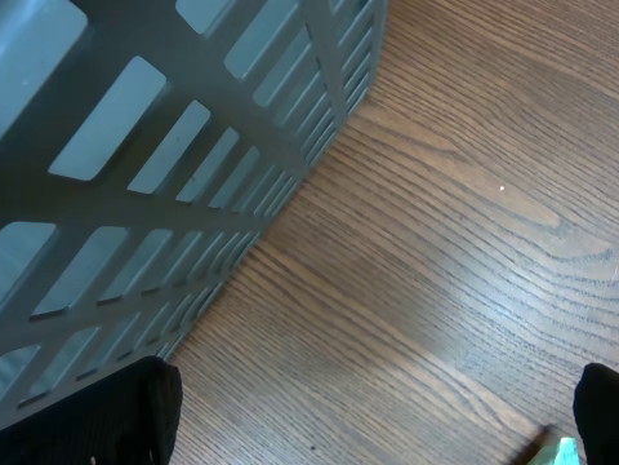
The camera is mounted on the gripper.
**Does the grey slatted basket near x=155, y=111 lie left or right of the jaws?**
left

**How far is the grey slatted basket from where the picture was taken, in millimetres?**
102

**how much up/down does the arm need to go, in the tool frame, to face the grey slatted basket straight on
Measure in millimetres. Positive means up.**
54

